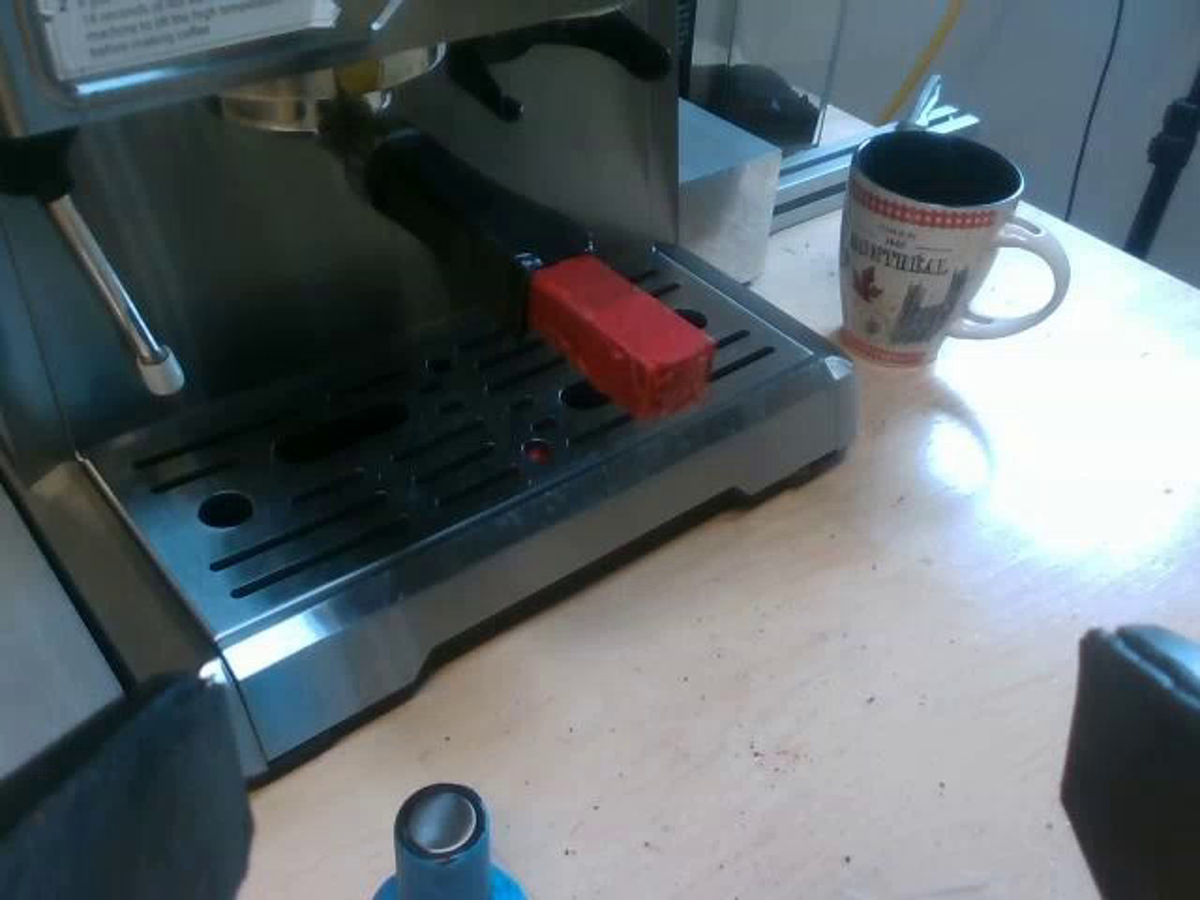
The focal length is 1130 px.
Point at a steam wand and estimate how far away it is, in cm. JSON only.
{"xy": [113, 300], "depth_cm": 38.4}
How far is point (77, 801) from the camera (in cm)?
9.2
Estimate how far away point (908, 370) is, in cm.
59.4
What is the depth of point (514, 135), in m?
0.484
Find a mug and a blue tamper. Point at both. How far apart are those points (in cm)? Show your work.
Mug: at (929, 255), depth: about 54.5 cm
Blue tamper: at (441, 844), depth: about 29.6 cm
Difference across the image: about 28.0 cm
Depth difference = 54.5 - 29.6 = 24.9 cm
Straight-line distance = sqrt(difference across the image^2 + depth difference^2) = sqrt(28.0^2 + 24.9^2) = 37.5 cm
